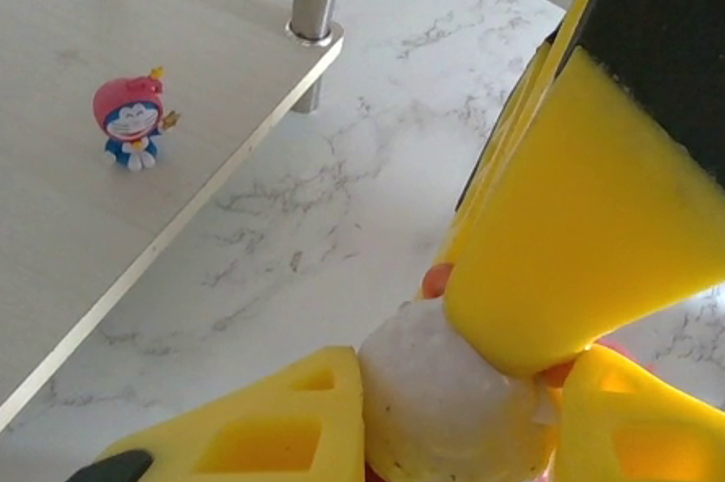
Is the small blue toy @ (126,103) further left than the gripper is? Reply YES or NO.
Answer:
YES
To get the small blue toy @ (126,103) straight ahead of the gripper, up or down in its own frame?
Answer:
It's down in the gripper's frame.
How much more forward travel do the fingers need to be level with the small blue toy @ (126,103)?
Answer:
Roughly 20.1 cm ahead of the tips.
